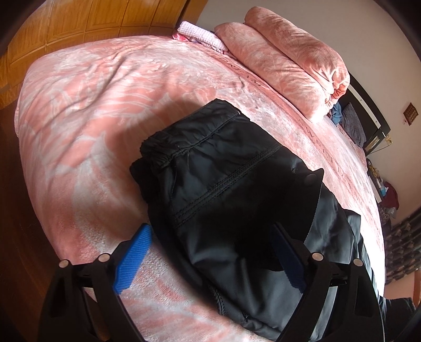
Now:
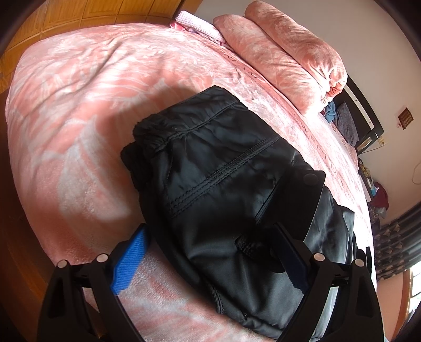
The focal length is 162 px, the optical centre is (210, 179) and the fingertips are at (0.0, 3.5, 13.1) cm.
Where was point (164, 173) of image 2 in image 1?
[169, 187]
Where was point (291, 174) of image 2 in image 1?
[291, 181]
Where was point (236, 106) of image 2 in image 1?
[237, 119]
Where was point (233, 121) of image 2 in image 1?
[234, 135]
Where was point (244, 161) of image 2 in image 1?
[244, 173]
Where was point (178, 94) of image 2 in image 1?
[182, 108]
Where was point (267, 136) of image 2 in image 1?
[267, 147]
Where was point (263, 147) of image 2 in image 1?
[264, 158]
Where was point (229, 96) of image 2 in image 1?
[230, 109]
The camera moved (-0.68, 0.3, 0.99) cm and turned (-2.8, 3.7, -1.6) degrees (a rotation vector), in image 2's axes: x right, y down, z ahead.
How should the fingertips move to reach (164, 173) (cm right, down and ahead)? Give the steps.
Same point in image 1: (169, 187)
Lens distortion: small
Without the rotation = (169, 187) rotated by (2.8, -3.7, 1.6) degrees = (158, 178)
Disparity in x = 158 - 164 = -6 px, too small to triangulate
Depth ≈ 9.3 cm
Right of the camera = (x - centre x) · depth / focal length = (164 - 210) · 9.3 / 162 = -2.6 cm
Down from the camera = (y - centre y) · depth / focal length = (173 - 179) · 9.3 / 162 = -0.3 cm
Offset = (right, down, depth) - fingertips = (-2.6, -0.3, 9.3) - (0.0, 3.5, 13.1) = (-2.6, -3.8, -3.8) cm
Between the fingers? no
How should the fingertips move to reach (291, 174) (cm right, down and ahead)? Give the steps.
Same point in image 1: (291, 181)
Lens distortion: too large to triangulate
Depth ≈ 15.1 cm
Right of the camera ≈ 8.3 cm
Down from the camera ≈ -0.5 cm
Offset = (right, down, depth) - fingertips = (8.3, -0.5, 15.1) - (0.0, 3.5, 13.1) = (8.3, -4.0, 2.0) cm
Between the fingers? no
